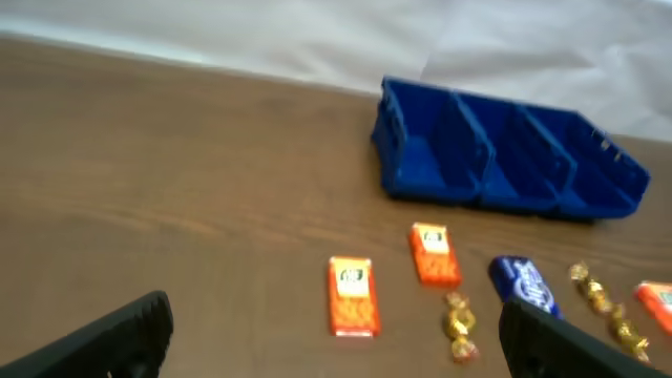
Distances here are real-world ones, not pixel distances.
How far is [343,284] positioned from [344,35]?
1.332 ft

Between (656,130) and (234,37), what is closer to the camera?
(234,37)

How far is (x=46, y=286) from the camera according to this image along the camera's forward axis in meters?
0.25

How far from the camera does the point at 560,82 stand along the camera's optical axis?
0.59 metres

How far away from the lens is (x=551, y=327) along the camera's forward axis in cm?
7.4

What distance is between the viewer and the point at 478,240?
36.6cm

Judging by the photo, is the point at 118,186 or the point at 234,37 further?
the point at 234,37

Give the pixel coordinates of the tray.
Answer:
[420, 173]

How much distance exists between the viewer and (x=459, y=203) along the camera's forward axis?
1.265ft

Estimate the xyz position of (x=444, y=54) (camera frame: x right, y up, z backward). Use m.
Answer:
(0.189, 0.222, -0.552)

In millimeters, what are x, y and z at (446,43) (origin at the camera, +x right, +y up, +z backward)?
(189, 234, -541)

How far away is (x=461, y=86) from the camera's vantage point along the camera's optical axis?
1.932 ft

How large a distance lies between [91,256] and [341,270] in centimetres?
20.4

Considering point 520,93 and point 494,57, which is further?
point 520,93

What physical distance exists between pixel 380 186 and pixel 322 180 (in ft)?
0.23

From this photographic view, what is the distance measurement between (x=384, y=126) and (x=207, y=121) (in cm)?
23.7

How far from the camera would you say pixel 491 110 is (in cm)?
47.7

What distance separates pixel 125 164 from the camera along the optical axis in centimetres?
36.4
